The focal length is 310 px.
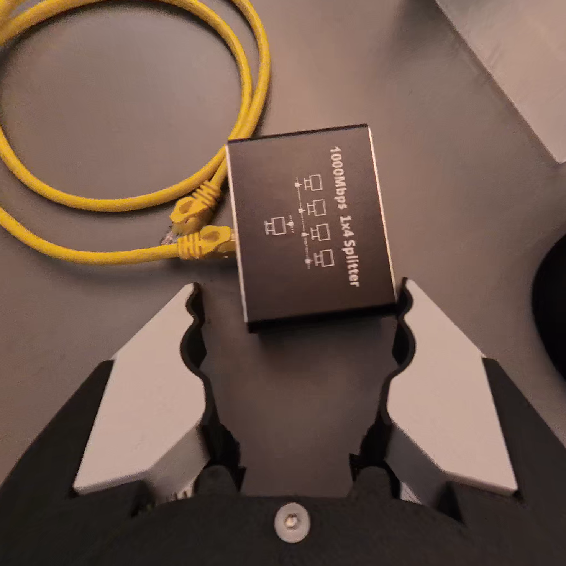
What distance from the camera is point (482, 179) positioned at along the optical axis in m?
0.158

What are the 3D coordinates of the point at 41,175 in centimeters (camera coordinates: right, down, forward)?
(-12.3, -5.3, 17.2)

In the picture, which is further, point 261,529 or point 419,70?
point 419,70

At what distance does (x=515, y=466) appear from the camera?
0.182ft

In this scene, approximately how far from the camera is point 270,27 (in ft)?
0.592

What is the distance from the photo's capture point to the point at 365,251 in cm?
12.0

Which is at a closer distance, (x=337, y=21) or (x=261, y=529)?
(x=261, y=529)

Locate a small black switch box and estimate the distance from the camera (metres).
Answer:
[312, 226], 0.123 metres

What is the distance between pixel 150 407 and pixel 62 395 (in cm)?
11.0

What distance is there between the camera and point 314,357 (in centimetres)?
14.7

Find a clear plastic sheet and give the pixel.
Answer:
(555, 31)

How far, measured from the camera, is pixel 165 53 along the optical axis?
7.13 inches

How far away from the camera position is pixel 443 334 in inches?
3.63

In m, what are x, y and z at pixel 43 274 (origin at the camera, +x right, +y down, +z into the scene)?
(-0.118, -0.003, 0.163)

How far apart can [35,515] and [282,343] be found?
105 millimetres

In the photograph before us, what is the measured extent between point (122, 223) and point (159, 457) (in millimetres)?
134

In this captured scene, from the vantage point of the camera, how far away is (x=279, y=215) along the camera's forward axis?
0.125m

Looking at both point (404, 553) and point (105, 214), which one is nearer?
point (404, 553)

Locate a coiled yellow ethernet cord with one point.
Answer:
[101,107]

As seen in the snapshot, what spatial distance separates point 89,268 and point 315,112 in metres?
0.141
